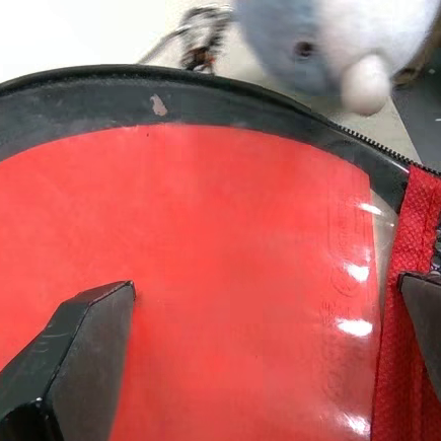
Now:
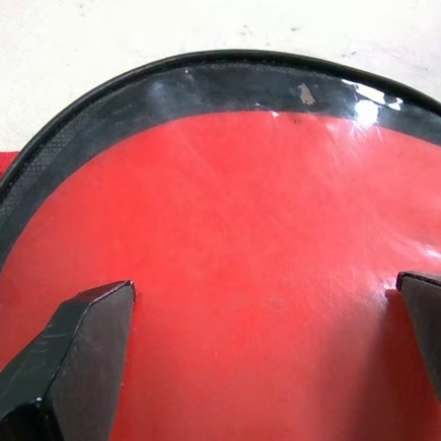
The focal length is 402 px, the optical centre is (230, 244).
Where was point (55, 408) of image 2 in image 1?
on the gripper
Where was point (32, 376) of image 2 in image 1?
on the gripper
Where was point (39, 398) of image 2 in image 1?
on the gripper
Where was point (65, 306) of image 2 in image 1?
on the gripper
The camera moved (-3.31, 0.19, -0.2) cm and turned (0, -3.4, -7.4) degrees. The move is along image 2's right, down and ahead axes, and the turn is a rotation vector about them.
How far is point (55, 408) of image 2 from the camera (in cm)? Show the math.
In image 1: it moves with the camera, so can't triangulate
Depth ~ 6.0 cm
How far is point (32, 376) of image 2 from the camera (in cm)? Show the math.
In image 1: it moves with the camera, so can't triangulate
Depth ~ 6.1 cm
